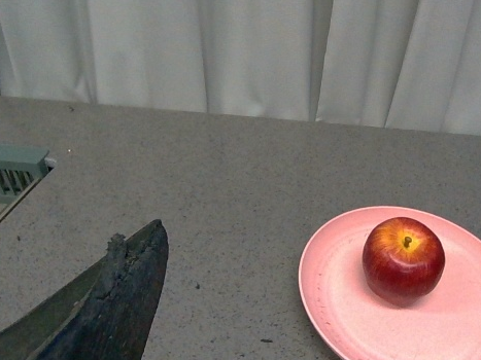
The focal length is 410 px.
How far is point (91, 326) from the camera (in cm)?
6.8
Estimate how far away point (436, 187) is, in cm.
60.0
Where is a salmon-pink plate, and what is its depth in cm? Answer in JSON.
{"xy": [432, 345], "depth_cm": 37.9}
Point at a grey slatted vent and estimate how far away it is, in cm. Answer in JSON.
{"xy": [4, 173], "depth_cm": 60.5}
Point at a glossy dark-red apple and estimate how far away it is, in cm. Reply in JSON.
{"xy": [403, 260], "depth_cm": 38.1}
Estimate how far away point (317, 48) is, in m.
0.685
